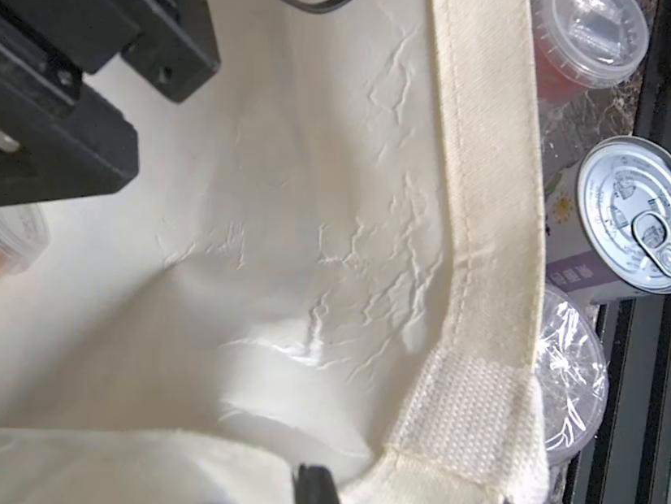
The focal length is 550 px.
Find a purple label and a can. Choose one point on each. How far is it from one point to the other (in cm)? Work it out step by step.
Purple label: pixel (579, 271), depth ≈ 27.0 cm
Can: pixel (622, 203), depth ≈ 27.0 cm
Offset in the image plane ≈ 3.8 cm
Depth offset = 27.0 − 27.0 = 0.0 cm
Total distance = √(offset in the image plane² + depth offset²) = √(3.8² + 0.0²) = 3.8 cm
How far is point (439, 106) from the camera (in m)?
0.176
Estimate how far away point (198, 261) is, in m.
0.250
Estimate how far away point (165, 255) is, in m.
0.265
